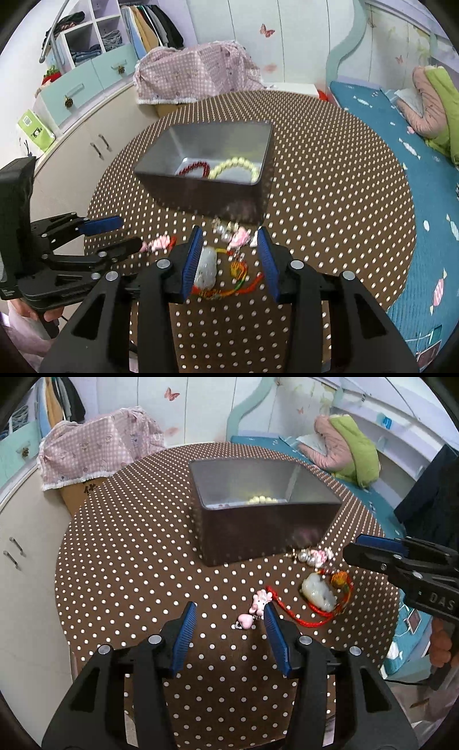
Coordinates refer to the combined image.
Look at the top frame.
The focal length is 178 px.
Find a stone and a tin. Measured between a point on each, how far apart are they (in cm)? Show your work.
Stone: at (206, 268), depth ≈ 15.5 cm
Tin: at (206, 198), depth ≈ 16.9 cm
Offset across the image ≈ 6.6 cm
Depth offset = 16.9 - 15.5 = 1.4 cm
Distance = √(offset across the image² + depth offset²) = √(6.6² + 1.4²) = 6.7 cm
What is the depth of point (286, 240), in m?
0.169
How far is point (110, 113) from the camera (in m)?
0.780
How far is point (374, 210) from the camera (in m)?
0.161
